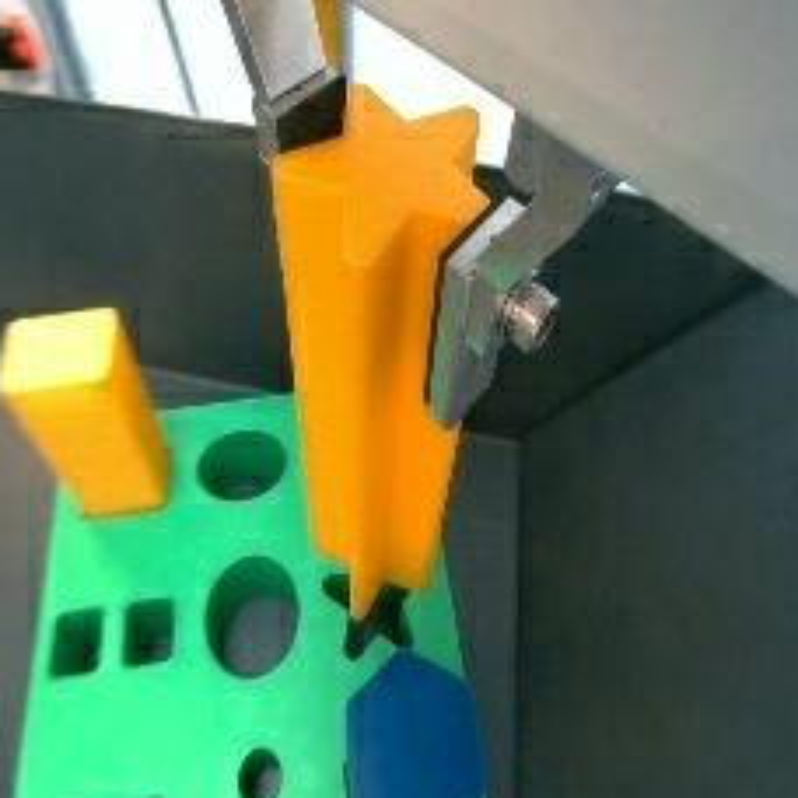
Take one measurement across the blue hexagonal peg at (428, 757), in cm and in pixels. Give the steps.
Physical size: about 4.4 cm
Edges: (348, 757), (481, 757)
Apparent size = 481 - 348 = 133 px
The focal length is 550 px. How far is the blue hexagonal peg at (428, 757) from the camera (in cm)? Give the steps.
Distance from the camera = focal length * physical size / apparent size = 550 * 4.4 / 133 = 18.2 cm
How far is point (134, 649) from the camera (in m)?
0.31
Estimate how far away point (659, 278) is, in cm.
31.0
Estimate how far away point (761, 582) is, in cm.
25.1
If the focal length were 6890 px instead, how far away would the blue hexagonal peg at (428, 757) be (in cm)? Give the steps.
Distance from the camera = focal length * physical size / apparent size = 6890 * 4.4 / 133 = 227.9 cm
